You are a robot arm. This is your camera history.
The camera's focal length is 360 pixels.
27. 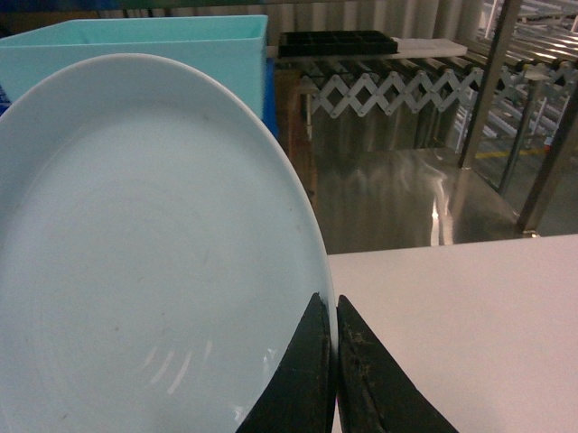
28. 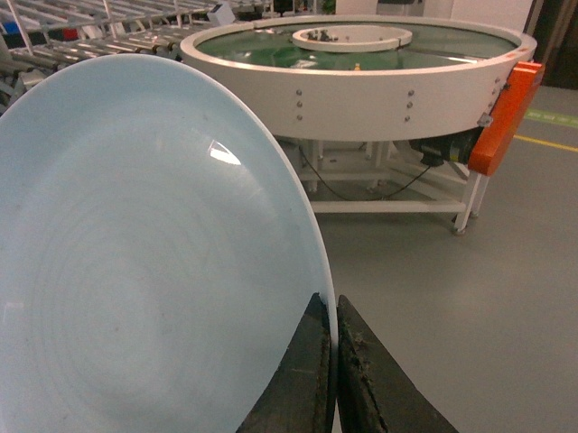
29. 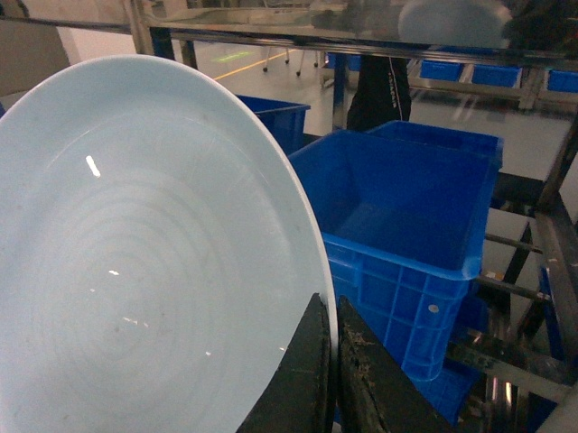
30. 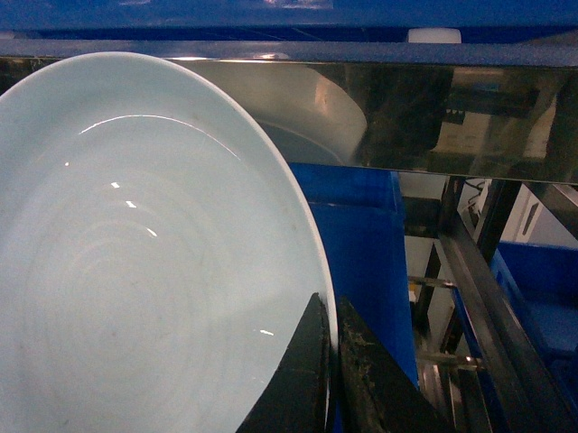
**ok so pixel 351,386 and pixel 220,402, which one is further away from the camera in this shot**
pixel 220,402

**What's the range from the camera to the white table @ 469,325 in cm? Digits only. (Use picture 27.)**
46.9

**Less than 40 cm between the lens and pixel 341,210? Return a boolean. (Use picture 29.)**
False

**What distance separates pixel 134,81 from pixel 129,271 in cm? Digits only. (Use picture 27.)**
6.7

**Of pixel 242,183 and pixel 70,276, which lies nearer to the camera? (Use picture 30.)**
pixel 242,183

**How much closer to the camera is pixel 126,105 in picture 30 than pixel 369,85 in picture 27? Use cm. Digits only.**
122.1

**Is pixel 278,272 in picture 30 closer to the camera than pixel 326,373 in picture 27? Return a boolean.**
False

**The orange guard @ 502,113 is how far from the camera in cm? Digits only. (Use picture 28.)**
137.9

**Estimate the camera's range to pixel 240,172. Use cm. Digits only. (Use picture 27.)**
11.7

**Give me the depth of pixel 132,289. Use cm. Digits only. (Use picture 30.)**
12.7

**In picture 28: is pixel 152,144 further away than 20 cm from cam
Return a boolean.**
False

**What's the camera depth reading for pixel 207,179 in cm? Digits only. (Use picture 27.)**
12.4

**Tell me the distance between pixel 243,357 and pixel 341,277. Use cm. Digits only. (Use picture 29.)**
31.1

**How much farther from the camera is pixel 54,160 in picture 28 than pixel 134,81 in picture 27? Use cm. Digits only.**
3.0

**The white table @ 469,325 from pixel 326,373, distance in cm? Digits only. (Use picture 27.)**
46.5

